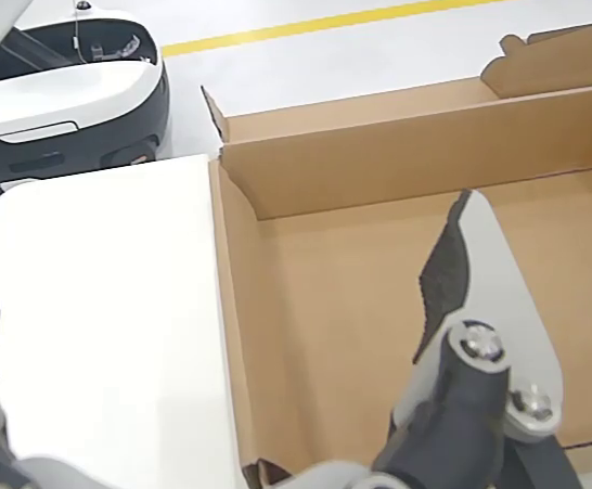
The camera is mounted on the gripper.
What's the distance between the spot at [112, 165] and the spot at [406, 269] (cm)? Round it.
118
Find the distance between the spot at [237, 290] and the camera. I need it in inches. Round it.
12
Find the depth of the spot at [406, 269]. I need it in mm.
380
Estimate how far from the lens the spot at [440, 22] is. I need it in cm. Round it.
201
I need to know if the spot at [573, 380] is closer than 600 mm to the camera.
yes
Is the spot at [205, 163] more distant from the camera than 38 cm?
yes
